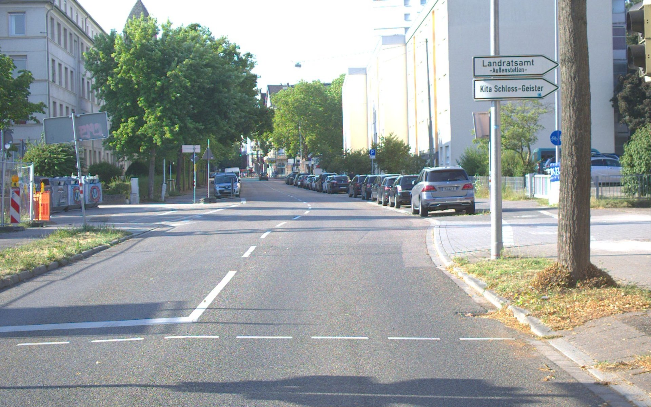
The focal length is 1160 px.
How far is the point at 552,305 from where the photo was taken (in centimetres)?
1234

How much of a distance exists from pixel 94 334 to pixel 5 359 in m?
1.51

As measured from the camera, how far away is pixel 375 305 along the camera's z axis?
45.1 ft

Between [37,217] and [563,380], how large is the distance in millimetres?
29014

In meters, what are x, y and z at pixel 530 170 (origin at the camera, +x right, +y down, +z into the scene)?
(10.78, -1.51, 60.41)

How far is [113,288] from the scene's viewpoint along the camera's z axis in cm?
1627

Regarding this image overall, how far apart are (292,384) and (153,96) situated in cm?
5987

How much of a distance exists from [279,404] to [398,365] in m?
1.84

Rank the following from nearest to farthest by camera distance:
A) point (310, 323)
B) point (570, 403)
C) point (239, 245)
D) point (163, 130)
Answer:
point (570, 403), point (310, 323), point (239, 245), point (163, 130)

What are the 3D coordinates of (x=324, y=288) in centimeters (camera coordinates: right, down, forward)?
(2, 120, 1563)

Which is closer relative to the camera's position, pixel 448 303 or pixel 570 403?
pixel 570 403

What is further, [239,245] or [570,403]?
[239,245]

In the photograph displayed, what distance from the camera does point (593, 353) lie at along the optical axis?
1001 cm

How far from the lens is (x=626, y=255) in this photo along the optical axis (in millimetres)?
18547

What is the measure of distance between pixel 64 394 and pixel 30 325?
4.46 meters

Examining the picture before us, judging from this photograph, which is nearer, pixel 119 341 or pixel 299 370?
pixel 299 370

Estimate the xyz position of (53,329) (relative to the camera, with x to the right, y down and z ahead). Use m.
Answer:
(-2.83, 1.35, 12.15)

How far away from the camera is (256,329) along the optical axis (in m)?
11.6

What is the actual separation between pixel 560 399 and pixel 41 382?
3.91 m

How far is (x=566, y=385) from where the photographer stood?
28.2 ft

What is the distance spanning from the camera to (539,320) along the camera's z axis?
11776mm

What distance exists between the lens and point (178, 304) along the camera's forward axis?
45.5 feet

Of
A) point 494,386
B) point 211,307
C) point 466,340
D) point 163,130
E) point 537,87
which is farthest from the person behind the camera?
point 163,130
